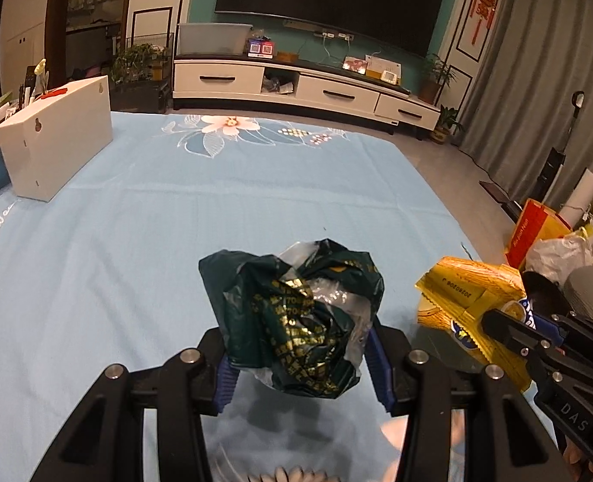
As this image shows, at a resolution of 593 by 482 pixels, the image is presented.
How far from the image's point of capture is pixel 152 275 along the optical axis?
20.8 cm

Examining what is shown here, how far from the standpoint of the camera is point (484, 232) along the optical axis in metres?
1.22

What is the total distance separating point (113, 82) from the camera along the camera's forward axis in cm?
138.6

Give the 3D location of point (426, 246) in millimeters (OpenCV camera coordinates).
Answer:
(165, 8, 308)

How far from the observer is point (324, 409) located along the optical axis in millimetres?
159

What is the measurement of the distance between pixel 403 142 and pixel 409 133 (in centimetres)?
30.1

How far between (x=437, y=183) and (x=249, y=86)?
1.43m

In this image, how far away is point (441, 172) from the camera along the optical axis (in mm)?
1677

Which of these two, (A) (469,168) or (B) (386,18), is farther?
(A) (469,168)

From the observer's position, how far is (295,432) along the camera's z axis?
0.473ft

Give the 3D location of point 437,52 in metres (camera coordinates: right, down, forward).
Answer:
(1.272, -1.720, 1.693)

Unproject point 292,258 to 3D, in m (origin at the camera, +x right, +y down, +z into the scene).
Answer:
(-0.002, 0.007, 0.109)

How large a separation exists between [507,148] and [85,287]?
277.8 centimetres

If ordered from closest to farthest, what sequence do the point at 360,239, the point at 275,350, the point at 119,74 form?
the point at 275,350 < the point at 360,239 < the point at 119,74

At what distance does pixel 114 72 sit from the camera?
1.34 m

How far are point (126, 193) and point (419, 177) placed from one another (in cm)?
47.8

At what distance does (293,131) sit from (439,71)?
2.27m

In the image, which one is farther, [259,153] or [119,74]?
[119,74]

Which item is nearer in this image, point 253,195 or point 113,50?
point 253,195

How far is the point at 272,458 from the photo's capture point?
5.03 inches

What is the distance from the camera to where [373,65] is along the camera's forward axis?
1.80 metres

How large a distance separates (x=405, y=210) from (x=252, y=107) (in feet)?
5.71

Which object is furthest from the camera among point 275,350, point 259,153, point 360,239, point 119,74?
point 119,74
